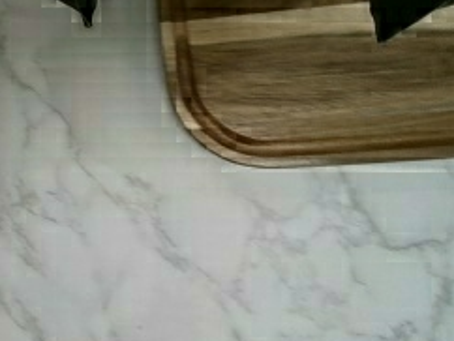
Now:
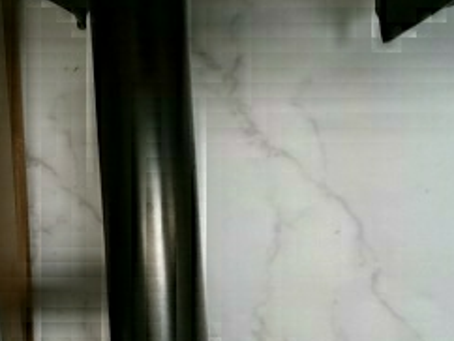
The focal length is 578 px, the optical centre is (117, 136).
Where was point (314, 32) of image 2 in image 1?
[44, 22]
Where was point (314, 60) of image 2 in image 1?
[44, 37]
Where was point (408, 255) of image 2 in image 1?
[93, 141]
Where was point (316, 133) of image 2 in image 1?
[46, 77]
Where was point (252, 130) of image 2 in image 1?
[13, 75]
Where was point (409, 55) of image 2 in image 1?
[92, 34]
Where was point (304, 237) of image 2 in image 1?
[41, 133]
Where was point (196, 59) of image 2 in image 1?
out of view
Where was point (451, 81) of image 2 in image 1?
[113, 47]
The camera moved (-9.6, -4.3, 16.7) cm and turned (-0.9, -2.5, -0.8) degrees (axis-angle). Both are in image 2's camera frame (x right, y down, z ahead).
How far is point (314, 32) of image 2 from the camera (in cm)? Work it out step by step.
Match in image 1: (44, 22)
Lens distortion: small
Corrected for the turn = (44, 22) rotated by (0.9, 2.5, 0.8) degrees = (71, 12)
Shift in x = 71 - 314 = -243 px
Pixels from centre = 71 - 117 = -46 px
Depth = (focal length * move right - pixels from centre * move ahead) / shift = (578 * (-9.6) - (-46) * 16.7) / (-243) = (-5548.8 - (-768.2)) / (-243) = -4780.6 / (-243) = 19.7 cm
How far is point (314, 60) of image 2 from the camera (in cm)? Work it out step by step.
Match in image 1: (44, 37)
Lens distortion: small
Corrected for the turn = (44, 37) rotated by (0.9, 2.5, 0.8) degrees = (71, 27)
Shift in x = 71 - 314 = -243 px
Pixels from centre = 71 - 117 = -46 px
Depth = (focal length * move right - pixels from centre * move ahead) / shift = (578 * (-9.6) - (-46) * 16.7) / (-243) = (-5548.8 - (-768.2)) / (-243) = -4780.6 / (-243) = 19.7 cm
